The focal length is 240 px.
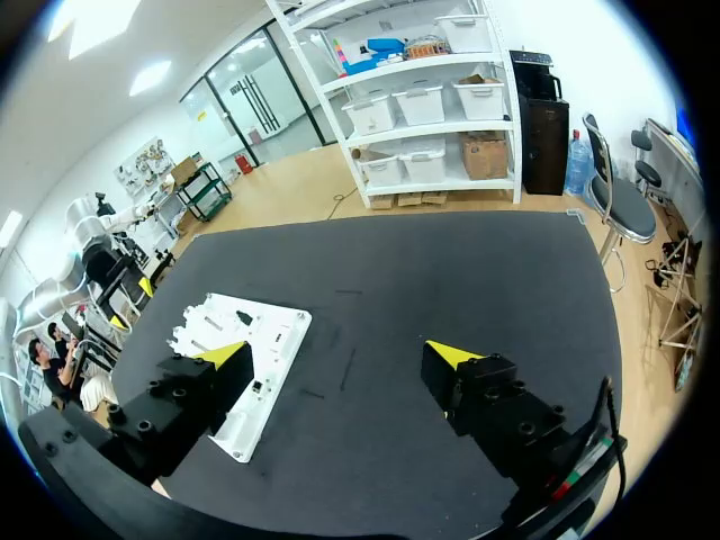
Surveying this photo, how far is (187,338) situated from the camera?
0.389 metres

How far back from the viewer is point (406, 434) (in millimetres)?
199

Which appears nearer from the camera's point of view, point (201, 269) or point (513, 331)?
point (513, 331)

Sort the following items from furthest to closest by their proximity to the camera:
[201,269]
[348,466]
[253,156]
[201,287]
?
[253,156] > [201,269] > [201,287] > [348,466]

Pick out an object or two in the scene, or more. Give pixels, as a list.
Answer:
- board [276, 339]

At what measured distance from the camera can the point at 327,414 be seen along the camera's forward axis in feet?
0.801

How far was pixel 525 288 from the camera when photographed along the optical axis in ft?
0.821

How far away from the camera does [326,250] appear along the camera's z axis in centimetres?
45.2

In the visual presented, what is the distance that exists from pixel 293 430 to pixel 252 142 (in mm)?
3906

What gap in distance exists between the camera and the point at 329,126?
2.802 metres

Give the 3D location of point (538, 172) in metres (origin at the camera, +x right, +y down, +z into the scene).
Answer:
(1.172, -0.554, 1.026)

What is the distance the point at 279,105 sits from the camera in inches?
106.02

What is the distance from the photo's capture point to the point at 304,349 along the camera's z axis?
32.3 centimetres

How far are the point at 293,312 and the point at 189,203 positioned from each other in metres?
3.020

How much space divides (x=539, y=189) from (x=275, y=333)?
1618 mm

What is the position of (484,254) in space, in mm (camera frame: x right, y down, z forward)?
(205, -12, 313)

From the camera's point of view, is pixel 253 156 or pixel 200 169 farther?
pixel 253 156

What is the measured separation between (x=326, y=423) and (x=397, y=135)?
1392mm
